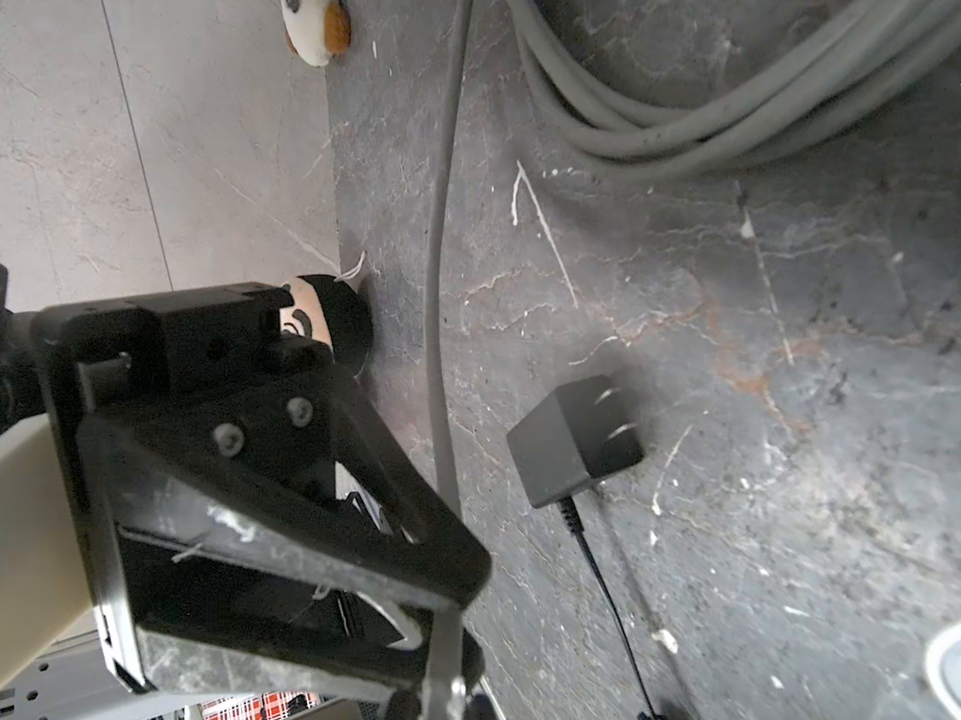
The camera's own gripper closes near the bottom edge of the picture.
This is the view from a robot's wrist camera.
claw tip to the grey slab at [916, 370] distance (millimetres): 120
